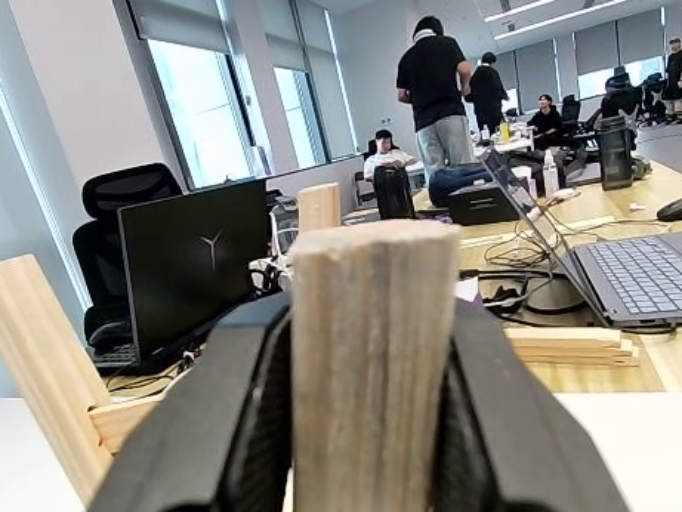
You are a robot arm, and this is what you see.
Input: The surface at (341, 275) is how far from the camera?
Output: The estimated depth of the surface at (341, 275) from the camera is 6.9 centimetres.
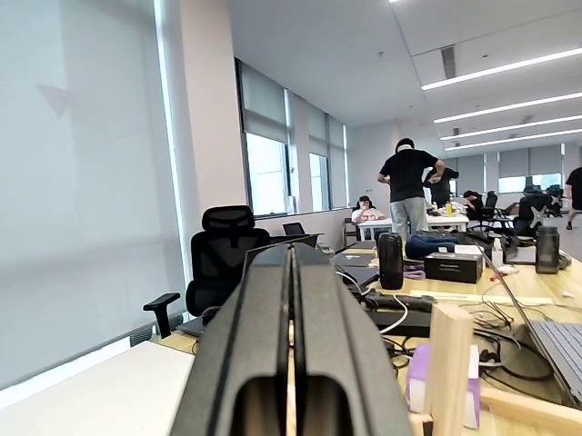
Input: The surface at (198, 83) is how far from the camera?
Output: The estimated depth of the surface at (198, 83) from the camera is 171.6 centimetres.
